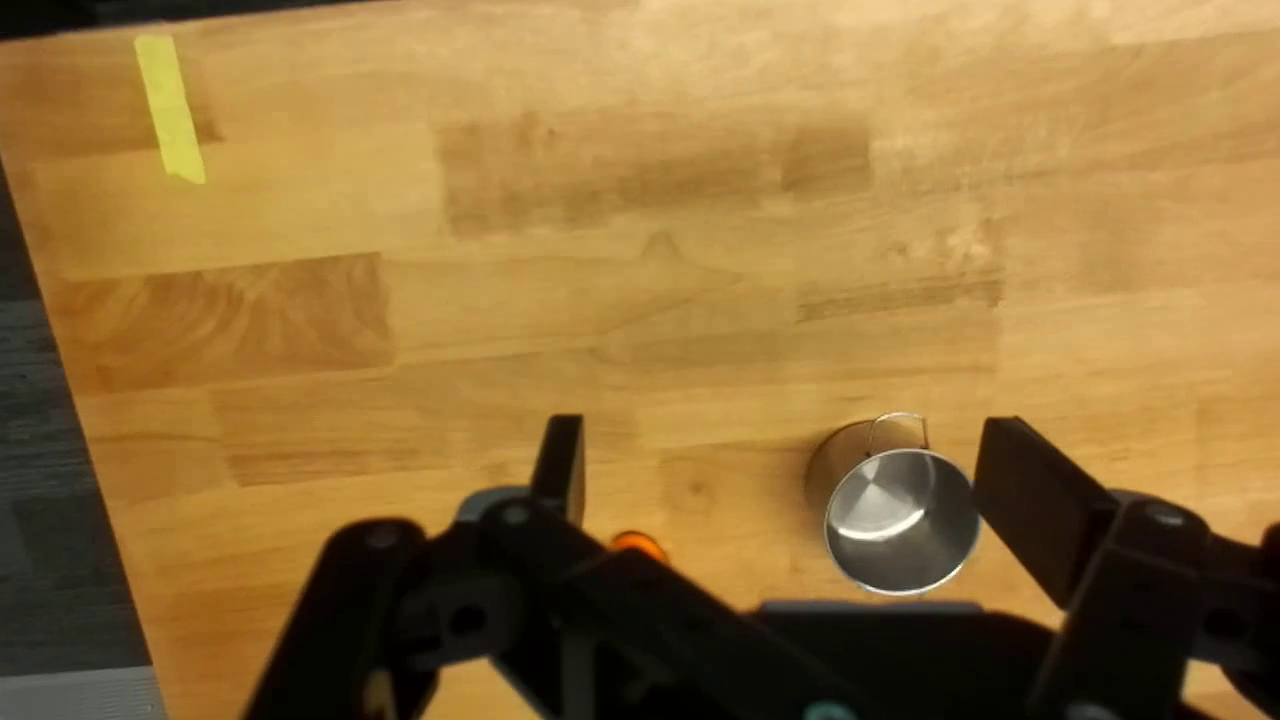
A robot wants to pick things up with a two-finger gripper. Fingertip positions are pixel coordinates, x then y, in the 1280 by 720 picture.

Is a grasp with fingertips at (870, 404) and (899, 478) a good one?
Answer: Yes

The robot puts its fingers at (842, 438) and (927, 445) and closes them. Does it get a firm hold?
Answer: No

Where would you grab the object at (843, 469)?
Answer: [[823, 423], [863, 478]]

